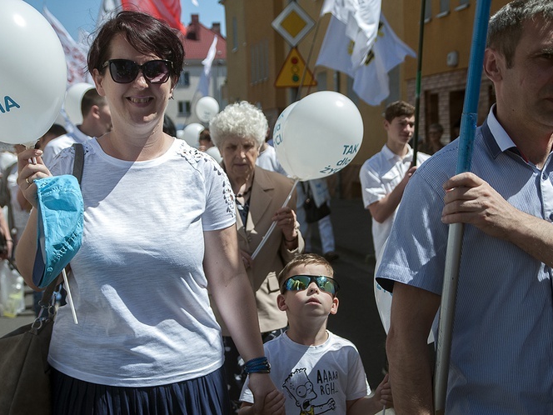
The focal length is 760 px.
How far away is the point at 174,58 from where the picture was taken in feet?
8.66

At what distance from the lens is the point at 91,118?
5912 mm

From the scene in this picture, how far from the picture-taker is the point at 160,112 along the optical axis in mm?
2612

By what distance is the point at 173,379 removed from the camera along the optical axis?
2461mm

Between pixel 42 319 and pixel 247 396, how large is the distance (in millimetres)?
927

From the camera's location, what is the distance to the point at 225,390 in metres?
2.64

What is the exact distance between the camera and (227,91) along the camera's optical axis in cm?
4397

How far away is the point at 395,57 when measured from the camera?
8913 mm

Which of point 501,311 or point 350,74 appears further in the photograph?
point 350,74

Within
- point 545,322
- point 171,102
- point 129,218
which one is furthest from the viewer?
point 171,102

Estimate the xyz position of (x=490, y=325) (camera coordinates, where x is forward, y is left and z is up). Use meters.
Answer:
(2.07, -0.59, -0.32)

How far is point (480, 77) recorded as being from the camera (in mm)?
1991

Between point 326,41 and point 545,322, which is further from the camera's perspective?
point 326,41

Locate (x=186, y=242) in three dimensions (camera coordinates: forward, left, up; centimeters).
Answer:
(249, 30, -11)

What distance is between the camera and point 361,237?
14155mm

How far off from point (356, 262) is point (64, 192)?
31.3 feet

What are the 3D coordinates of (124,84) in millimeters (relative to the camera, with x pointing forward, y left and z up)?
(2522, 506, 409)

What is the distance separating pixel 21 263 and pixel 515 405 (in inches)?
62.6

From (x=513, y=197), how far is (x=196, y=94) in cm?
1843

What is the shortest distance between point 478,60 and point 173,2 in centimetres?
745

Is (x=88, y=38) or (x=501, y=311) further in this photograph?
(x=88, y=38)

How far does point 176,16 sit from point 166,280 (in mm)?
7069

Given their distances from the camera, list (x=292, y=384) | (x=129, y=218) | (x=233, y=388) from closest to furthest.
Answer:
(x=129, y=218) < (x=292, y=384) < (x=233, y=388)
